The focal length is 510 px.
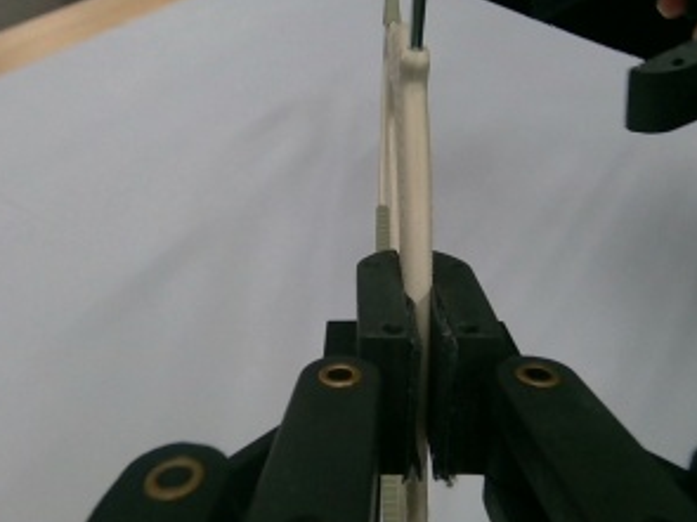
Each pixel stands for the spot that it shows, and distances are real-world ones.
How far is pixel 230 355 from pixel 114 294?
0.073 metres

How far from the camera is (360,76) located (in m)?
0.403

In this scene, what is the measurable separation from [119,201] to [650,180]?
0.348 meters

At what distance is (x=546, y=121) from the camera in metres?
0.381

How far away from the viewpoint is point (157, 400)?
235 mm

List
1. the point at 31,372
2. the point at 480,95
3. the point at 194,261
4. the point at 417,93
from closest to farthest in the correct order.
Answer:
the point at 417,93, the point at 31,372, the point at 194,261, the point at 480,95

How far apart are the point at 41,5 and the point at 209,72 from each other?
5.212ft

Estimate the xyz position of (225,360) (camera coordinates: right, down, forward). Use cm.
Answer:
(-5.9, 4.8, 24.8)

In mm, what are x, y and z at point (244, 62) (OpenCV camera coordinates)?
(-82, -156, 406)

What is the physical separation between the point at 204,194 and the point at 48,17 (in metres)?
0.296

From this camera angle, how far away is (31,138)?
339 mm

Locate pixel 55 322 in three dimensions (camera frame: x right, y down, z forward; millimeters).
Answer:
(-146, 31, 256)

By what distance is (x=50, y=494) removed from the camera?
0.208 meters

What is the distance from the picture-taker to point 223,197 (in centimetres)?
31.6

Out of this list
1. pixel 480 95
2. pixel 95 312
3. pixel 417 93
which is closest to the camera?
pixel 417 93

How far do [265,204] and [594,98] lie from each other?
27.9cm

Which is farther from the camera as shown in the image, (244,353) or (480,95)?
(480,95)

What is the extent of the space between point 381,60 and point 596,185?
0.646 ft

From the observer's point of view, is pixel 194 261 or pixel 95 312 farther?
pixel 194 261

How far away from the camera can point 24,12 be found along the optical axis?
1.554 metres

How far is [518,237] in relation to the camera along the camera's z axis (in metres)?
0.308

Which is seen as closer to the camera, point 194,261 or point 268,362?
point 268,362

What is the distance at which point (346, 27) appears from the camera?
44.8 centimetres
